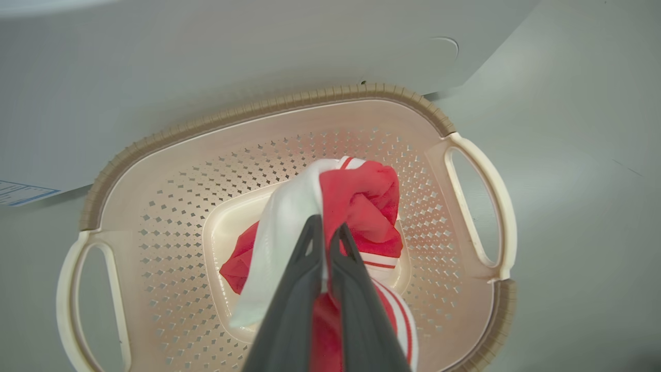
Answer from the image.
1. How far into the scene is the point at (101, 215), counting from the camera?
The camera sees the point at (101, 215) at a depth of 17.0 cm.
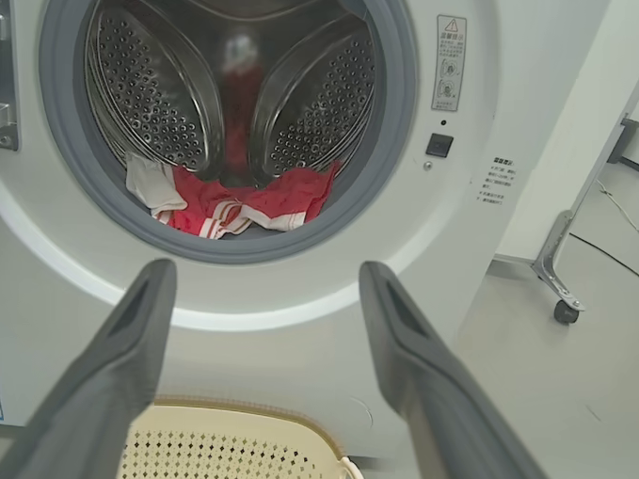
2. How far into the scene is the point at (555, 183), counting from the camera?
The camera sees the point at (555, 183) at a depth of 119.4 cm.
